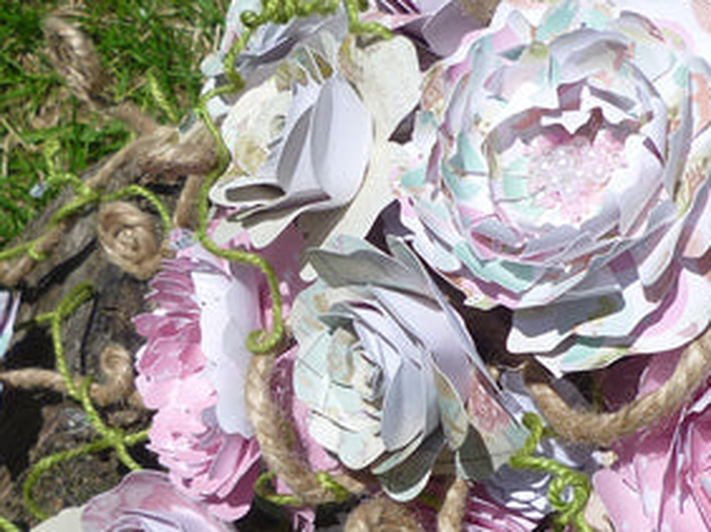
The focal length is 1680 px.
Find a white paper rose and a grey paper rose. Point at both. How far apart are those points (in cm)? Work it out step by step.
White paper rose: pixel (593, 167), depth ≈ 39.0 cm
Grey paper rose: pixel (394, 371), depth ≈ 38.1 cm
Difference across the image ≈ 6.6 cm
Depth difference = 39.0 - 38.1 = 0.9 cm
Straight-line distance = √(difference across the image² + depth difference²) = √(6.6² + 0.9²) = 6.7 cm
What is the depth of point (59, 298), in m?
0.540
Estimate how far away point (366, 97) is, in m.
0.419
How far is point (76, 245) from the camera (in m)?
0.544
